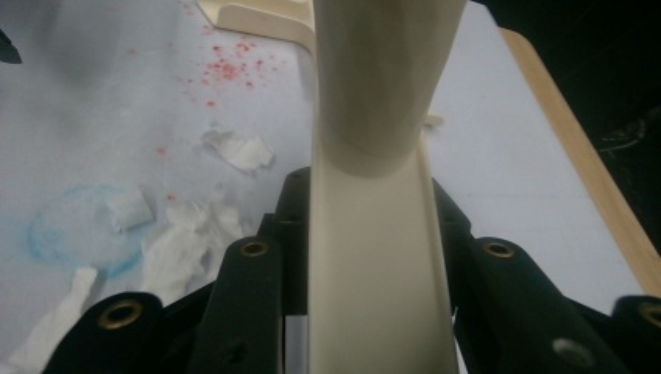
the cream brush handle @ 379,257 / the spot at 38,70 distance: 0.215 meters
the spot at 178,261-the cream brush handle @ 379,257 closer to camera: The cream brush handle @ 379,257
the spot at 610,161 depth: 1.457 meters
